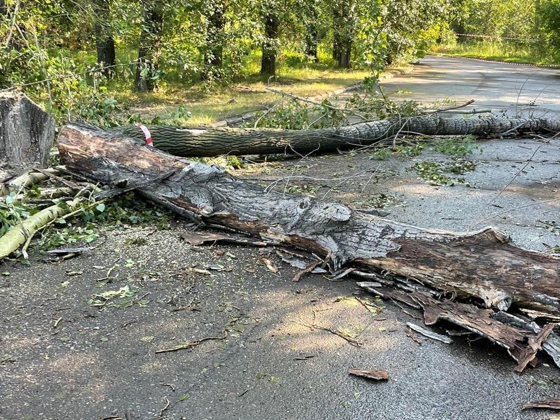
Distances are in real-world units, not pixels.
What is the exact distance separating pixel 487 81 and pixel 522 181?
13868 mm

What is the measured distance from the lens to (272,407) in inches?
98.6

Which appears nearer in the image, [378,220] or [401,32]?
[378,220]

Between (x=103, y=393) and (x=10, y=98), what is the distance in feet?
13.7

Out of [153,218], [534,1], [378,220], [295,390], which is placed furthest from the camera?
[534,1]

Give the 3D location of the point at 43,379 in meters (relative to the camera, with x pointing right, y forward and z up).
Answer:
(-1.21, 2.63, -0.87)

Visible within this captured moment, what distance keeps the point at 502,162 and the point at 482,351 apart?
544 cm

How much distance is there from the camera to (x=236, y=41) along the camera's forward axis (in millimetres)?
11495

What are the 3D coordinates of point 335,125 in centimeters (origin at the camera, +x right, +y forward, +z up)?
(93, 854, 140)

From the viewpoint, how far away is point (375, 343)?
3.09m

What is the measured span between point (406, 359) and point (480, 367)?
1.35ft

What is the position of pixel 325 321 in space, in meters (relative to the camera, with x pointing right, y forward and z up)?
(0.29, 3.31, -0.72)

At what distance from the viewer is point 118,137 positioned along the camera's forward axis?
5266 millimetres

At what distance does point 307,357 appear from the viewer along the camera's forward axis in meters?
2.92

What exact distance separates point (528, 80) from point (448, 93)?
6961mm

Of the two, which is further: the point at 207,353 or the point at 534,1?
the point at 534,1

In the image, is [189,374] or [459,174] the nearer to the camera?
[189,374]

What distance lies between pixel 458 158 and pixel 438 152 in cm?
43

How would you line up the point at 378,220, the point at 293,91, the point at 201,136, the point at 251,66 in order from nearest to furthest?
1. the point at 378,220
2. the point at 201,136
3. the point at 293,91
4. the point at 251,66

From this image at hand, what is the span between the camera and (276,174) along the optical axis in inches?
267

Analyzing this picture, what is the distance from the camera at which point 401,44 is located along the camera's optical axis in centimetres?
1947

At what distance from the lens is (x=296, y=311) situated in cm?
343

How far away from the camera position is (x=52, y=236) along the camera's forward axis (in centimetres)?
433
